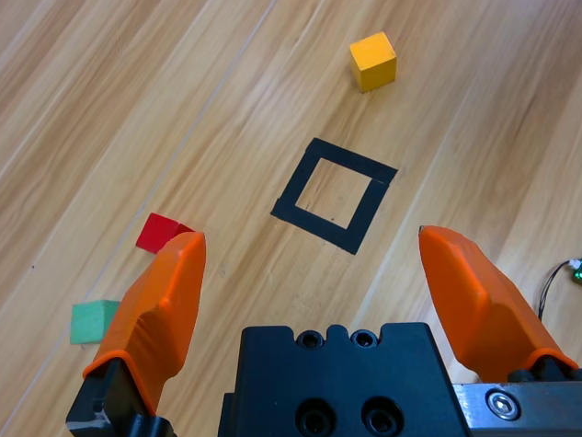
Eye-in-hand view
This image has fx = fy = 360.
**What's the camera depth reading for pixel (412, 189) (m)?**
~0.369 metres

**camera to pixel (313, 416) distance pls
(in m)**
~0.067 metres

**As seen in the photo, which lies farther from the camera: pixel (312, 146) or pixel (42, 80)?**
pixel (42, 80)

